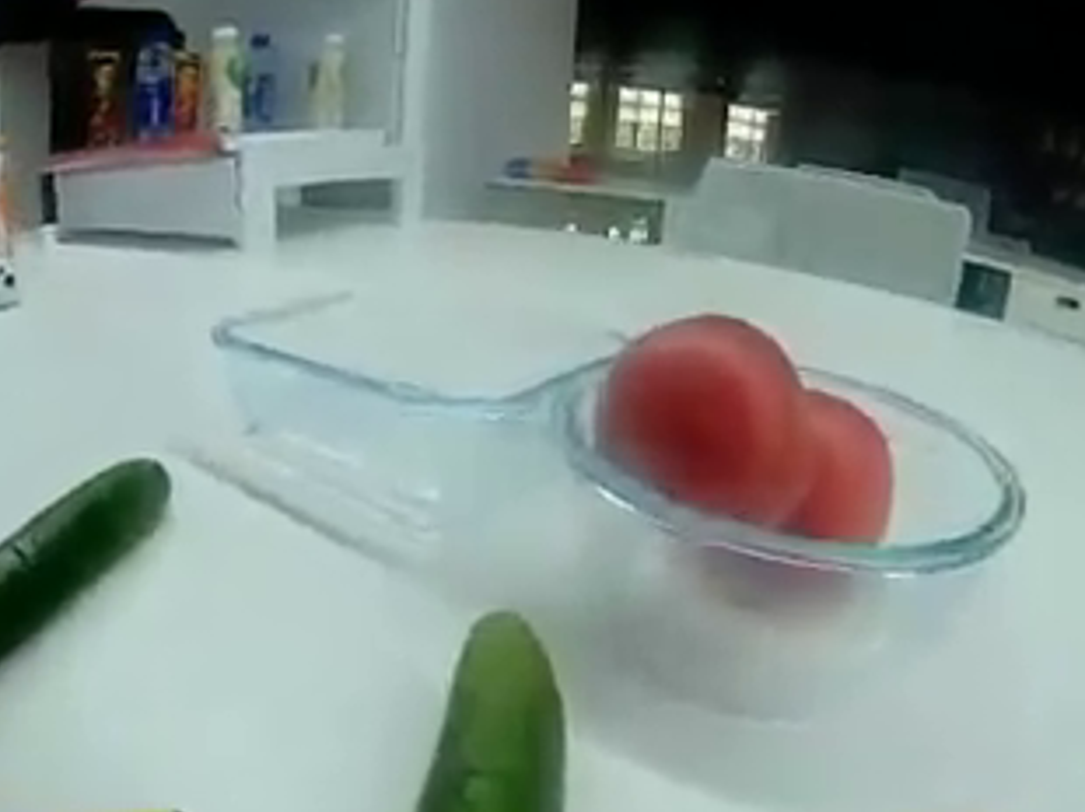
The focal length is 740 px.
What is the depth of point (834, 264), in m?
1.023
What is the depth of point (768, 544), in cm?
17.9
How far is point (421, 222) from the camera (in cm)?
123.1
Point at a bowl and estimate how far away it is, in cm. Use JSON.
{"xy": [666, 603], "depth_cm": 25.7}
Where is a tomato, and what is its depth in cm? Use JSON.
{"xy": [705, 400], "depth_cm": 19.5}
